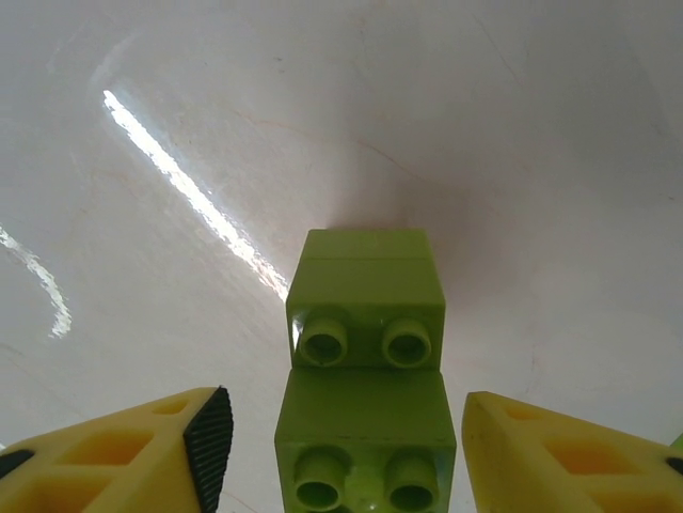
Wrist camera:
Any idea how far the point at <247, 321> is from the green toy block at <365, 363>?
1: 0.10 metres
2: 0.20 metres
3: 0.42 metres
1

Any idea how far the point at <286, 255> is from the point at <133, 151>?
1: 0.02 metres
2: 0.07 metres
3: 0.01 metres
4: 0.04 metres
2

Any idea how far the point at <48, 204> is from the point at <386, 93>?
1: 0.13 metres
2: 0.28 metres
1

Any idea how far the point at <639, 180> is from the point at <486, 414>?
1: 0.63 metres
2: 0.20 metres
3: 0.11 metres
4: 0.36 metres
3

Depth order question: does the point at <386, 93> come after the green toy block at <365, 363> going away from the camera?
1: Yes
2: No
1

